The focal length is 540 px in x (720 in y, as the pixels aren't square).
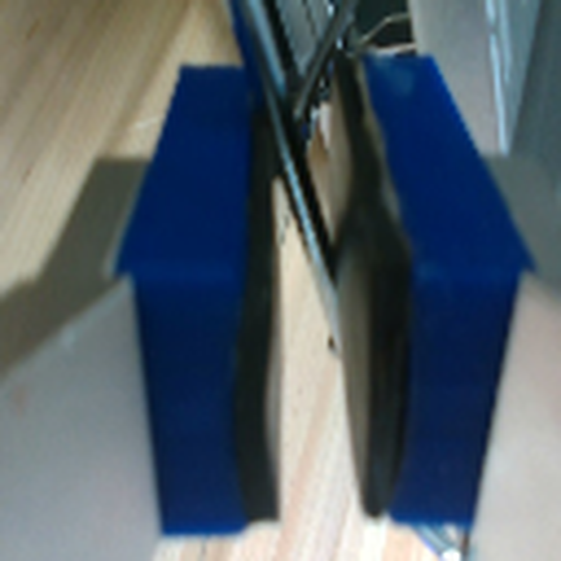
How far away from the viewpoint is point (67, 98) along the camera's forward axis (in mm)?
175

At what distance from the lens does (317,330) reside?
0.268m

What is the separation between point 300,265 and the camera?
0.252 m

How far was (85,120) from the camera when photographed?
17.9cm

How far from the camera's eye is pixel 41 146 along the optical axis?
0.170 metres

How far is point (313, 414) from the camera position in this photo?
0.266 m

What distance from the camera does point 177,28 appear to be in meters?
0.201

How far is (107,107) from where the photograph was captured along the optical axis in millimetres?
184
